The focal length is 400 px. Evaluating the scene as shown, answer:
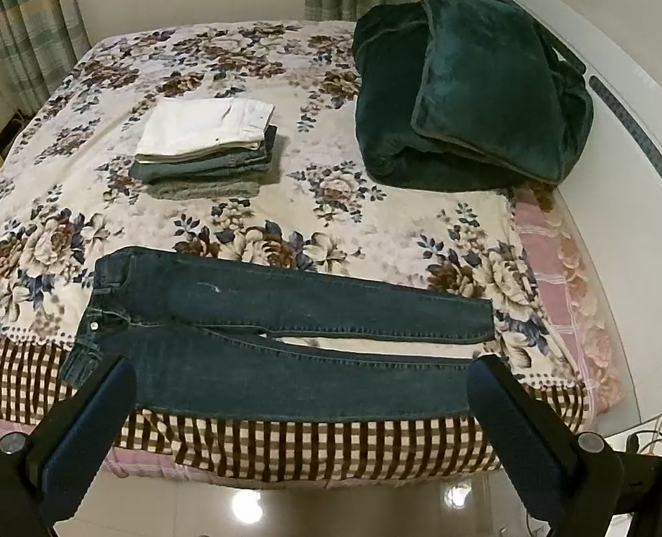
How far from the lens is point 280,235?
2.849 feet

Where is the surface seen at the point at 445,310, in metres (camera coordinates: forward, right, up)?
(0.784, 0.237, -0.089)

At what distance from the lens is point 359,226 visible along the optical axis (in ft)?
2.942

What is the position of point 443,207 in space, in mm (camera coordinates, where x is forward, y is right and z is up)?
(944, 281, 150)

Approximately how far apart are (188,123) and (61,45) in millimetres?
1571

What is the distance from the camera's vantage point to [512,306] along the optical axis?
0.804 meters

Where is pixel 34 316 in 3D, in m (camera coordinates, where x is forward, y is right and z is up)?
(0.692, -0.658, -0.122)

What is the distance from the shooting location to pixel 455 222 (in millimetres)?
918

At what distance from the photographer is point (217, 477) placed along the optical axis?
23.96 inches

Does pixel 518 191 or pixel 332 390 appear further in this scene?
pixel 518 191

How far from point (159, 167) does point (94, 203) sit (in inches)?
9.71

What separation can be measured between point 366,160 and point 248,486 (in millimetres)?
785

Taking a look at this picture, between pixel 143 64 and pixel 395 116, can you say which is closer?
pixel 395 116

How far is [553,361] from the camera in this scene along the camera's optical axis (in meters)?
0.732

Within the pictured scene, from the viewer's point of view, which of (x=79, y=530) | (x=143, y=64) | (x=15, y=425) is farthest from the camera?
(x=143, y=64)

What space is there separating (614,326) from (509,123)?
574 millimetres

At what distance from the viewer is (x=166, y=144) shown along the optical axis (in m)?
0.784

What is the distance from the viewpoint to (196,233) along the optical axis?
0.854 meters

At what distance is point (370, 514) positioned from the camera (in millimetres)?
940

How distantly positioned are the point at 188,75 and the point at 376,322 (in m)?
1.093

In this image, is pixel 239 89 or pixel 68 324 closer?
pixel 68 324

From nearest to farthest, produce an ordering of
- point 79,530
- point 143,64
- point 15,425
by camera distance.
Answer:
point 15,425
point 79,530
point 143,64

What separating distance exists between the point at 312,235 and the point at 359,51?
0.649 meters
